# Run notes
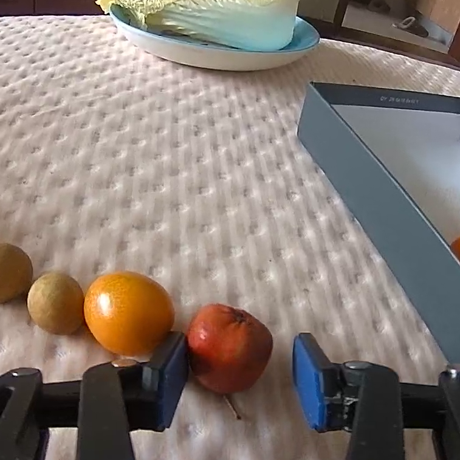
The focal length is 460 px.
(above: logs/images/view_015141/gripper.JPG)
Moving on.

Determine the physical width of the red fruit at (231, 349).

Around 2.8 cm.

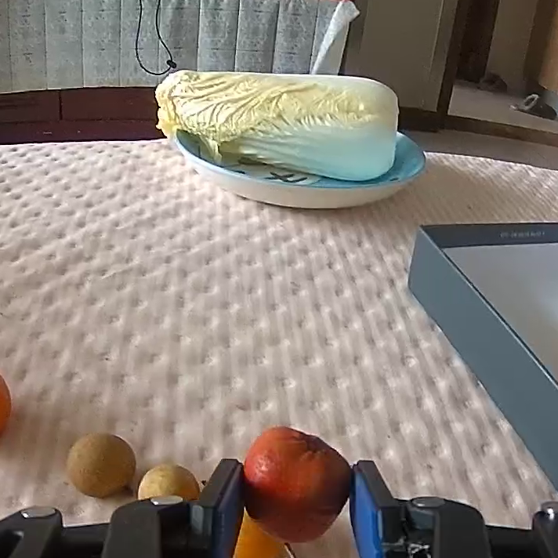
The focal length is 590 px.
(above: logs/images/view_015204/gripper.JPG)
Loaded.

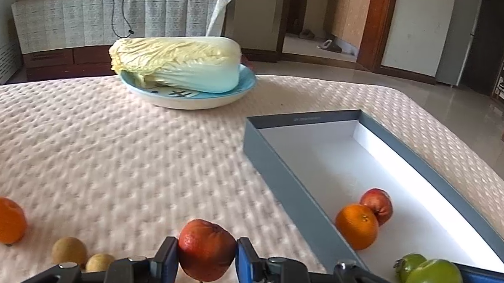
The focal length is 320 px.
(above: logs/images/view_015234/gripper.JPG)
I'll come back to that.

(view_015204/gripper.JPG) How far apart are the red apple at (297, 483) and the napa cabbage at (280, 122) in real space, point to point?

Around 34.6 cm.

